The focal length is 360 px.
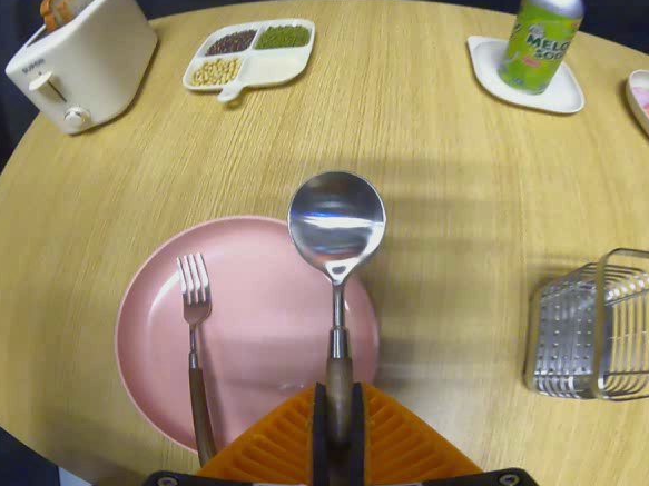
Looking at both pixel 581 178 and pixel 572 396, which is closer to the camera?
pixel 572 396

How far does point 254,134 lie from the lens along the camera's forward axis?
35.5cm

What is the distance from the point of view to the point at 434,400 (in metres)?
0.237

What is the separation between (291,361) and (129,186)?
26.7 cm

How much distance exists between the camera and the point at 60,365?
0.932 ft

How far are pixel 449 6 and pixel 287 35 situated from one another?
0.881 feet

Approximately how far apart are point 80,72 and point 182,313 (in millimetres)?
318

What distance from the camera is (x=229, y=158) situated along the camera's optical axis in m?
0.346

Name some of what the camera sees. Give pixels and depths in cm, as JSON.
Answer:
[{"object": "pink plate", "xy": [275, 349], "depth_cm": 26.4}, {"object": "green bottle", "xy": [542, 30], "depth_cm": 24.1}, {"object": "wooden table", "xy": [442, 161], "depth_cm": 31.4}, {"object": "white coaster", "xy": [558, 99], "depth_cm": 32.4}, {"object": "spoon", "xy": [337, 250], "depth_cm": 15.8}, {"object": "divided white dish", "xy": [251, 56], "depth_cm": 38.8}]

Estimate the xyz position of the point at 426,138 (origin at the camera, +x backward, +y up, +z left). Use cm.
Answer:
(-32.7, 11.5, -9.7)

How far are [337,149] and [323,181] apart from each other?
0.180 meters

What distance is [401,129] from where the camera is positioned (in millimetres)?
335

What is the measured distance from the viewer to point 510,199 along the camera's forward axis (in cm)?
29.0

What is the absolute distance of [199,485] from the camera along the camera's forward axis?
64mm

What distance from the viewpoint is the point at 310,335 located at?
10.39 inches

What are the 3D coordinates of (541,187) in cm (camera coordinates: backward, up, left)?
(-29.1, 5.9, -19.9)

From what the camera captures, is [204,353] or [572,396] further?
[204,353]

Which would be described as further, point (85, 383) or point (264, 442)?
point (85, 383)
